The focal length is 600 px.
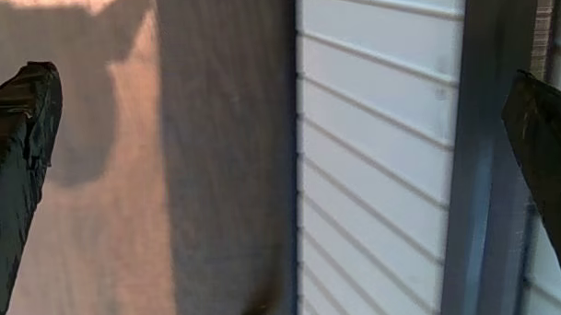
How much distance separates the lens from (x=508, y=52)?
139 millimetres

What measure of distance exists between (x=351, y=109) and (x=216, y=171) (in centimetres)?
20.8

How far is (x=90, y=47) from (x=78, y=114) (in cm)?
4.4

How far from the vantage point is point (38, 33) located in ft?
1.13

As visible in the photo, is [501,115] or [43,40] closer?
[501,115]

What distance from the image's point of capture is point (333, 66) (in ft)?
0.81

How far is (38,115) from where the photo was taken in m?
0.11

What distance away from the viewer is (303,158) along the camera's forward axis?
0.955ft

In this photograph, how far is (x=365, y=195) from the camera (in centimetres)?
22.7

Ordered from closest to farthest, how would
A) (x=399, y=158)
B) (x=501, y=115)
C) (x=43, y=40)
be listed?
(x=501, y=115) → (x=399, y=158) → (x=43, y=40)

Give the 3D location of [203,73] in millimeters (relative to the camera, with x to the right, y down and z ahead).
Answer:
(-53, -58, 396)

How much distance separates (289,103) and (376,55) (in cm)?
10.3

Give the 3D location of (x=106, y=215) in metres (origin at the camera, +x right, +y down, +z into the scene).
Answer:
(-0.120, 0.040, 0.401)

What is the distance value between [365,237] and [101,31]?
223 millimetres

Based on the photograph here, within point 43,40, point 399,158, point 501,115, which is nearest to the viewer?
point 501,115

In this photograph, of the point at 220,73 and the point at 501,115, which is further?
the point at 220,73

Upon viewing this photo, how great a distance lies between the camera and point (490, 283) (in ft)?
0.49

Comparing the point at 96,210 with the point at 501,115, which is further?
the point at 96,210

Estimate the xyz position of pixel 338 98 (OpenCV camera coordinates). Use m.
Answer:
(0.023, -0.025, 0.243)

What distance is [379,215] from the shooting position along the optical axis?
0.22 meters

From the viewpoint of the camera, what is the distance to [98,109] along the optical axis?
1.229 ft

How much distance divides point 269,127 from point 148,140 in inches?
3.48

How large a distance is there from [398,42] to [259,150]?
24.8 cm
